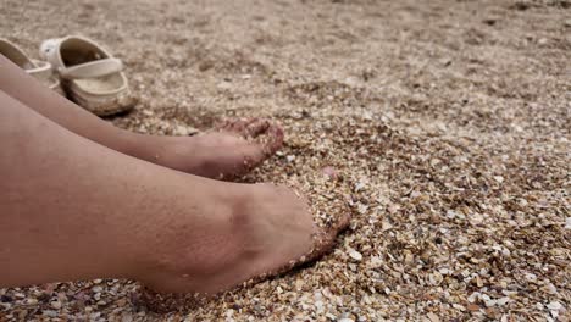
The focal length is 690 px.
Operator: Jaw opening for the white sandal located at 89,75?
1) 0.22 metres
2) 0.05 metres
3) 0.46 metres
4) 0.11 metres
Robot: 4
